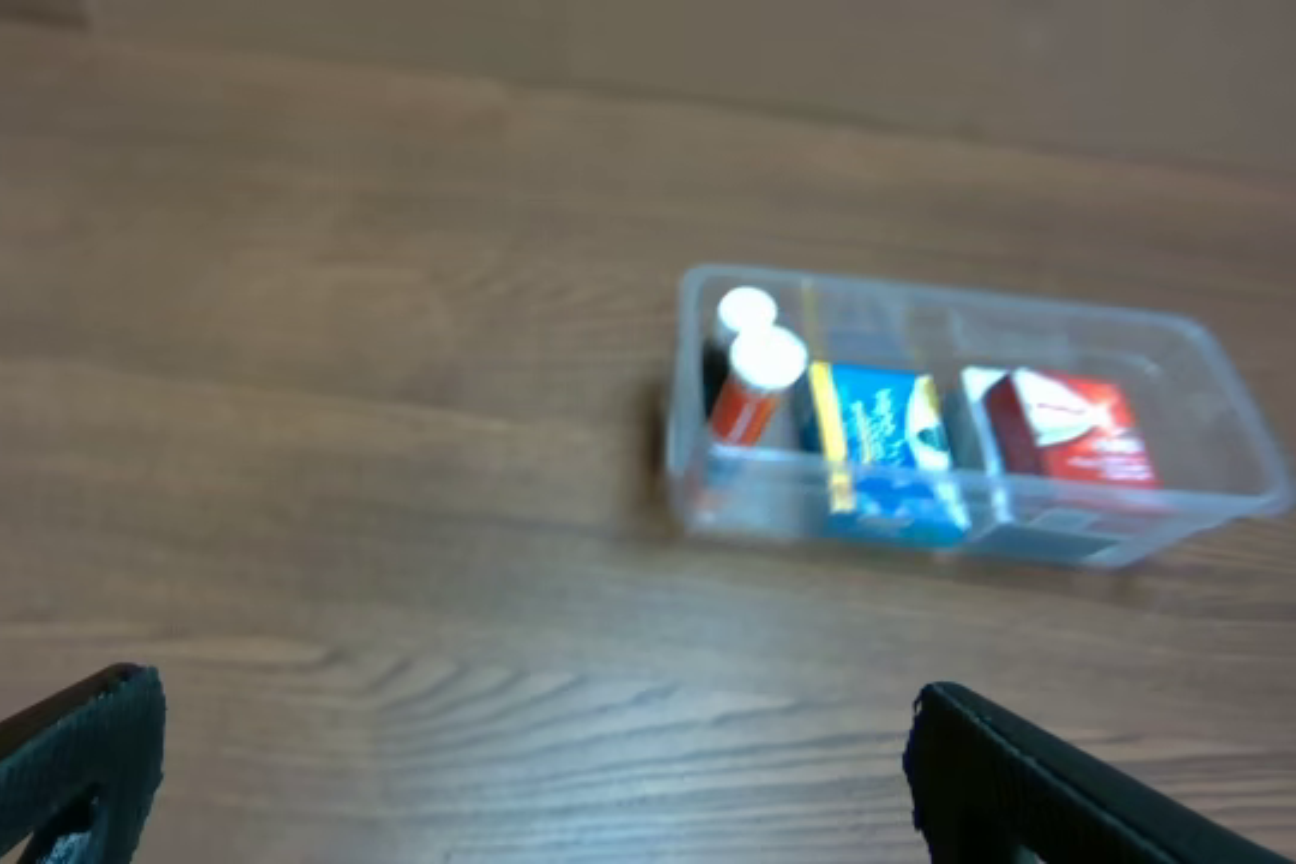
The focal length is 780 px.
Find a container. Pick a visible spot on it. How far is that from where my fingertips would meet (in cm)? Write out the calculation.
Where the fingertips would meet: pixel (525, 710), depth ≈ 9.5 cm
Container: pixel (870, 322), depth ≈ 47.6 cm
Forward = object depth - fingertip depth = 47.6 - 9.5 = 38.1 cm
Right of the fingertips ≈ 20.7 cm
Down from the fingertips ≈ -10.2 cm
Distance = sqrt(forward^2 + right^2 + down^2) = sqrt(38.1^2 + 20.7^2 + (-10.2)^2) = 44.5 cm
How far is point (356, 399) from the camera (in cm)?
50.4
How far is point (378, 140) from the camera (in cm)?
64.8
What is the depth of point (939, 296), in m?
0.459
